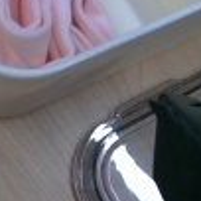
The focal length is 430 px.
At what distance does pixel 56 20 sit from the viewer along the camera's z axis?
0.160m

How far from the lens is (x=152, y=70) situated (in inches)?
9.35

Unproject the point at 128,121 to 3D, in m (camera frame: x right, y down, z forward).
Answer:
(0.013, 0.010, 0.218)

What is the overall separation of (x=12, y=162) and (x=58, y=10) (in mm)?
78

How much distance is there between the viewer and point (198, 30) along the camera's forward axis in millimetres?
232

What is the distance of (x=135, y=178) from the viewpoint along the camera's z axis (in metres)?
0.215

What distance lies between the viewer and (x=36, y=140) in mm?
206

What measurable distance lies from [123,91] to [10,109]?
66mm

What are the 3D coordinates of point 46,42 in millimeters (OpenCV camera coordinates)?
(-20, -21, 157)

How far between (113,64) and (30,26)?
0.158ft

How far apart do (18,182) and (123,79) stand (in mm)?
77

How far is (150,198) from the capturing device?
0.708ft

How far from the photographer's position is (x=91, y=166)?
20.9 cm

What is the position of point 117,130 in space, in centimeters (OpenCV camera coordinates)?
(0.7, 1.5, 21.4)

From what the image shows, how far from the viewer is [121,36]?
0.145 metres

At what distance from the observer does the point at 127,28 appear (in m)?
0.242
